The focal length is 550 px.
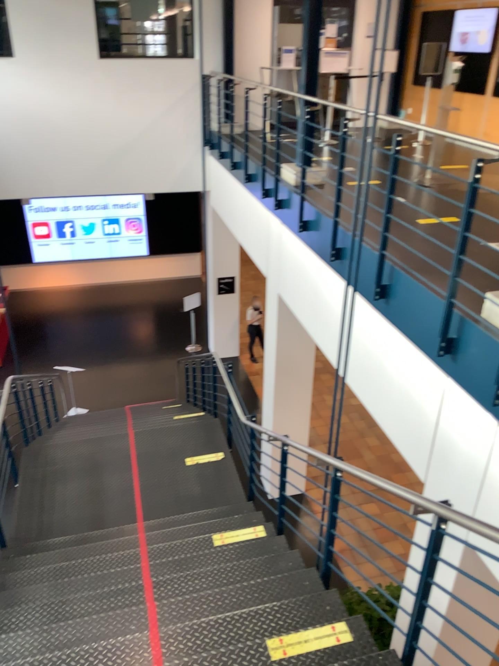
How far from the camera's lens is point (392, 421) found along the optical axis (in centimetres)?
432

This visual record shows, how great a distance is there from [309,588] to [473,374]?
62.2 inches

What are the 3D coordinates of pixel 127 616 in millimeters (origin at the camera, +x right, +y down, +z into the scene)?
(-677, 1623, 3062)

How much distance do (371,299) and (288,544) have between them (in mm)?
1895

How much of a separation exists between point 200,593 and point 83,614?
68cm

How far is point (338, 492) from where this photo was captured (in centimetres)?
301

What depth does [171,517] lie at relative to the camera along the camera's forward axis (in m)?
4.60

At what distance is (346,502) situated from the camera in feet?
9.58

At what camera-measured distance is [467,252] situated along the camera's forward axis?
3043 mm

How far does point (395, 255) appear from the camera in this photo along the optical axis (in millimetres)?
3852

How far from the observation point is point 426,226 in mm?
3359

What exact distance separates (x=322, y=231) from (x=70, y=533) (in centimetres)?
340

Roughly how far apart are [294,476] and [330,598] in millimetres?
981

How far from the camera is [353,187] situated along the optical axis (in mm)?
4316

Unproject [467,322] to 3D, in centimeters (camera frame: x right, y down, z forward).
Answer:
(131, -2, 329)

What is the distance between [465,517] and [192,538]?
6.37 feet

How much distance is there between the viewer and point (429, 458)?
3736mm

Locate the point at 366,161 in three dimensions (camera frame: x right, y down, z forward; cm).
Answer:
(86, -120, 401)
